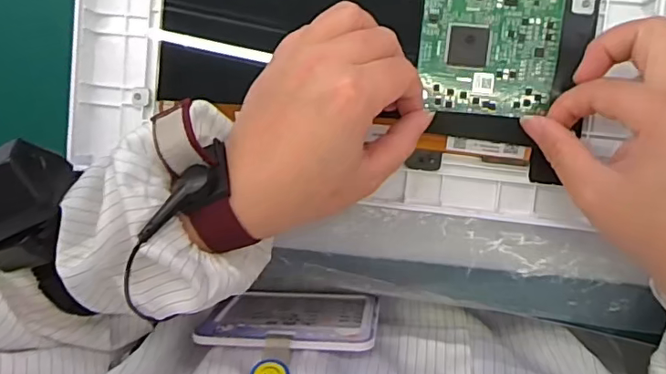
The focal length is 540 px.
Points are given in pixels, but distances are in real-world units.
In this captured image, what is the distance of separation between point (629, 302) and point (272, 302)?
0.675 ft

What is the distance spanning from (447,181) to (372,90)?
90 millimetres

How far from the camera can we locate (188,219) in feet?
0.774

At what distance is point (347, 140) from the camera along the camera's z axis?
8.83 inches

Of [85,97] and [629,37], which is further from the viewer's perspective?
[85,97]

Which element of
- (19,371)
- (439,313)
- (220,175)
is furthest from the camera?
(439,313)

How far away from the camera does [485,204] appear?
0.294m

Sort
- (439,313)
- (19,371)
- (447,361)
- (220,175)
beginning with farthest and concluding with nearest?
(439,313)
(447,361)
(19,371)
(220,175)

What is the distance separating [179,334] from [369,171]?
0.494ft

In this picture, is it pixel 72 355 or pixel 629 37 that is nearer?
pixel 629 37

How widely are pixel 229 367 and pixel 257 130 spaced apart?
121mm

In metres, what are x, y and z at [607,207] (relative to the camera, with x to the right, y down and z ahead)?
(0.116, 0.009, 0.227)

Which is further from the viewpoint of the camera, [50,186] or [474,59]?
[474,59]

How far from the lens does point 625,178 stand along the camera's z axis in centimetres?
22.1

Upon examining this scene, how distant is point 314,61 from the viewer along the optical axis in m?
0.229

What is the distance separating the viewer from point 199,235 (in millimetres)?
238

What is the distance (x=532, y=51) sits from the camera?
27.5 cm

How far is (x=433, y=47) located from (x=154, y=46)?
15.8 cm

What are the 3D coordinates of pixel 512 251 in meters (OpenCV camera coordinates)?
(0.099, 0.036, 0.297)

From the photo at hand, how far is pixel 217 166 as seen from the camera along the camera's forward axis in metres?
0.236

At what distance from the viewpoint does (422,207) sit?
28.7cm

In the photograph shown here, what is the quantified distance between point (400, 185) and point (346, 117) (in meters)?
0.085

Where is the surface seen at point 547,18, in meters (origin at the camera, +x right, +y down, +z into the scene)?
(0.109, -0.086, 0.272)
